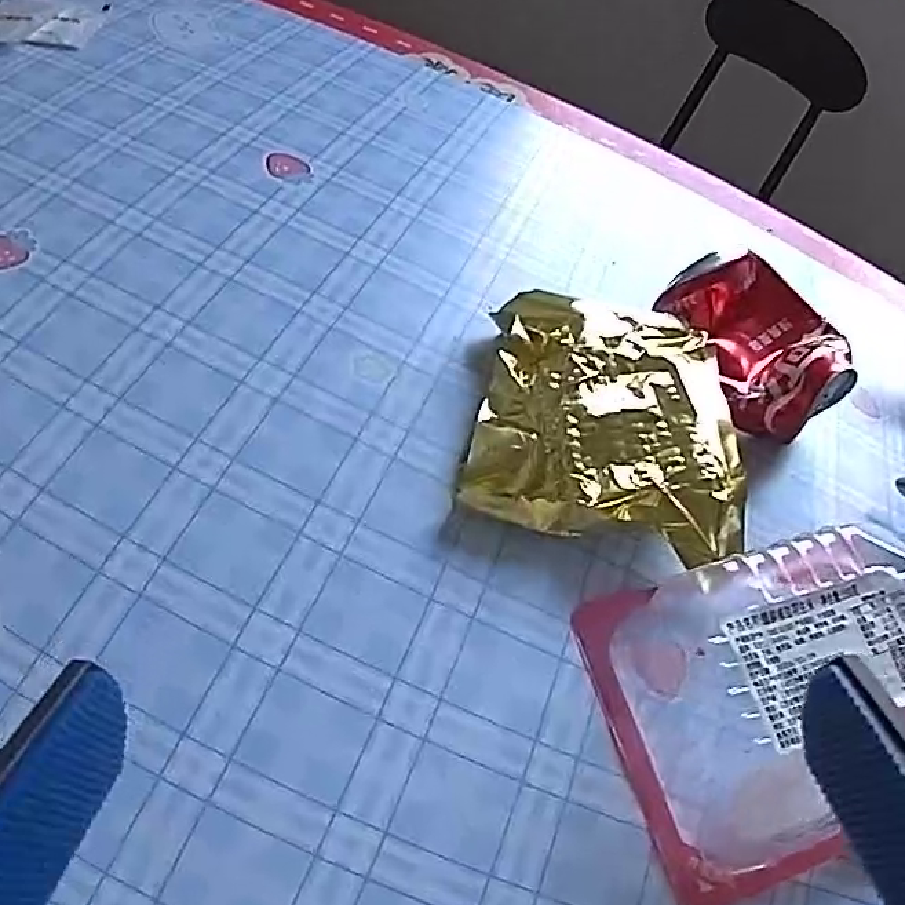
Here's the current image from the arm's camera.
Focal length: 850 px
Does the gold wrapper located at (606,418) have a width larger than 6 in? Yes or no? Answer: No.
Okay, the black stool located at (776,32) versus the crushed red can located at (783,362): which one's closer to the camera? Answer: crushed red can
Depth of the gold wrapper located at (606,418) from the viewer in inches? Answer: 13.4
